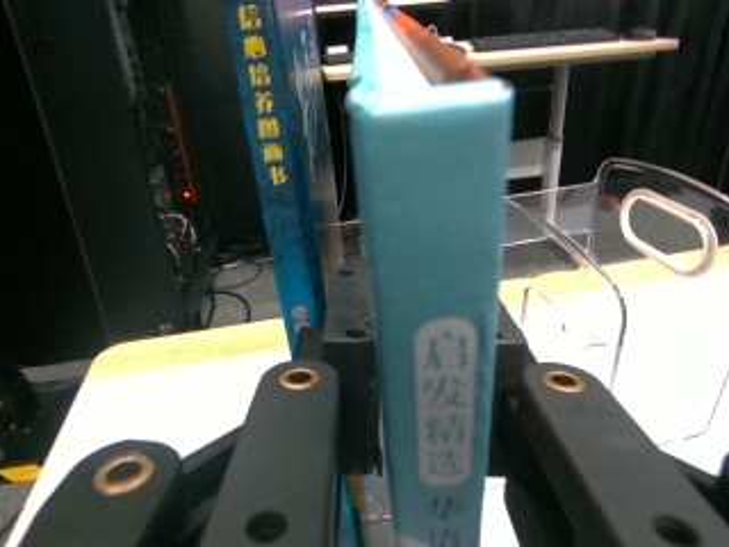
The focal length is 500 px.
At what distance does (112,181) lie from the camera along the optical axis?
4.376 feet

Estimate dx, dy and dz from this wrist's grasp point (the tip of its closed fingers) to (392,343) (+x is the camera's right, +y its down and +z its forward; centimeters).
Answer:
(-0.4, 0.1, -5.3)

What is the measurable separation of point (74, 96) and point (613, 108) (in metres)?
2.085

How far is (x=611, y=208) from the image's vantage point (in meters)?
0.365

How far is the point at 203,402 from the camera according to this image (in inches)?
14.91

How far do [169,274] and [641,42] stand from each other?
157.4cm

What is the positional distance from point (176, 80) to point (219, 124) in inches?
8.23

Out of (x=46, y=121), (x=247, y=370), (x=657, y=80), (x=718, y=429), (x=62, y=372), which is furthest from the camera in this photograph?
(x=657, y=80)

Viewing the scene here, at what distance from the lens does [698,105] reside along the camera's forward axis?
224.6 cm

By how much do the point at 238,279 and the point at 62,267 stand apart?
2.530 ft

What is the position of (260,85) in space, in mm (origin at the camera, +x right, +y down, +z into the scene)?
(-18, -33, 85)

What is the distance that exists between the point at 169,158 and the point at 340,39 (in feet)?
2.482

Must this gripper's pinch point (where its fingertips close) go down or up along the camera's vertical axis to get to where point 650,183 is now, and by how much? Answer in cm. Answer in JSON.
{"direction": "up", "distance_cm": 6.7}

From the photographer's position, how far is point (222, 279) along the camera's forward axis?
6.406 ft

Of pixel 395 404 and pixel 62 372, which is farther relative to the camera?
pixel 62 372

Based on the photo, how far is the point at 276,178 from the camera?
8.8 cm

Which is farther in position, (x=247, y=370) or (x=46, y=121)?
(x=46, y=121)

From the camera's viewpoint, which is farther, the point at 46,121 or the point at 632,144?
the point at 632,144

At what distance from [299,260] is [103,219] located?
1.481 m

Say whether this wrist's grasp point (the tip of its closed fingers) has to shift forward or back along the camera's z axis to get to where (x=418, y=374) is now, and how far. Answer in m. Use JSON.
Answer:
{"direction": "back", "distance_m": 0.051}

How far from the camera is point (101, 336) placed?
132.6 centimetres

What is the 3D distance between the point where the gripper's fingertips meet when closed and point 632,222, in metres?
0.299

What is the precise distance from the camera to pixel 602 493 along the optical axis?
0.169 feet

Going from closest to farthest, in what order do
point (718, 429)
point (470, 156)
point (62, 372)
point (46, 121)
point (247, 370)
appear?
1. point (470, 156)
2. point (718, 429)
3. point (247, 370)
4. point (46, 121)
5. point (62, 372)

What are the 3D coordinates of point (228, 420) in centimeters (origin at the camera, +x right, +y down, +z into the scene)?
(-9.9, 10.8, 35.9)

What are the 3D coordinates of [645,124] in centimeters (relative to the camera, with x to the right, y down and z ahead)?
(126.9, -67.4, 224.2)

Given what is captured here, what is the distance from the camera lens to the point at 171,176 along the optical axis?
1850 millimetres
